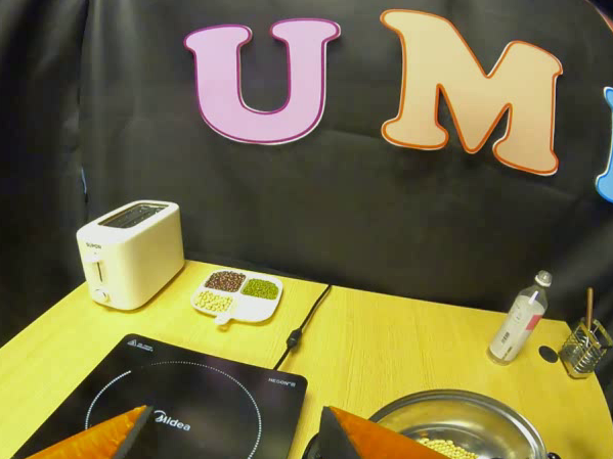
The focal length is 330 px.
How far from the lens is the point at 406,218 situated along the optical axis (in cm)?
59.1

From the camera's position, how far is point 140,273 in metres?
0.489

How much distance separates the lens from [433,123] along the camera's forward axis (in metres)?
0.514

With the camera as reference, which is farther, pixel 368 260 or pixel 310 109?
pixel 368 260

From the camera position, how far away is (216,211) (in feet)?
2.195

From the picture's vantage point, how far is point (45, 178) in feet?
1.887

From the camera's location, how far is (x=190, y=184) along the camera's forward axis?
661mm

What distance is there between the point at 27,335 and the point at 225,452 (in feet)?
1.334

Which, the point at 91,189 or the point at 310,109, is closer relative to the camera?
the point at 310,109

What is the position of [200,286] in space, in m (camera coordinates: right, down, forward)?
(-0.202, 0.123, 0.591)

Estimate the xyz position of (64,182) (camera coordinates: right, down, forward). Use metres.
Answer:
(-0.570, -0.154, 0.629)

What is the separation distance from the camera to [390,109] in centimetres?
52.5

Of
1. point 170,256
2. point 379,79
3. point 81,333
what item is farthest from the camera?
point 170,256

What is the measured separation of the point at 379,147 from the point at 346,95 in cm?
11.8

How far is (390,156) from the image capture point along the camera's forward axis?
557 millimetres

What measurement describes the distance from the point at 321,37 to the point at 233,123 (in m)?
0.257

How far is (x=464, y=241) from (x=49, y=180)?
90.9 centimetres

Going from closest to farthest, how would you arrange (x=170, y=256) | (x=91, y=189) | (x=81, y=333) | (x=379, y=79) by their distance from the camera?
(x=81, y=333)
(x=379, y=79)
(x=170, y=256)
(x=91, y=189)

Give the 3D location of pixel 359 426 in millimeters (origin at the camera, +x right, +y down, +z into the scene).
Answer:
(27, 91, 113)

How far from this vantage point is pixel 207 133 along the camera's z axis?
0.613 meters

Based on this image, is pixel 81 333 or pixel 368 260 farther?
pixel 368 260

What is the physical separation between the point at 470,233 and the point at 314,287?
33.9cm

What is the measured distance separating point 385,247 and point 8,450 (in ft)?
2.302
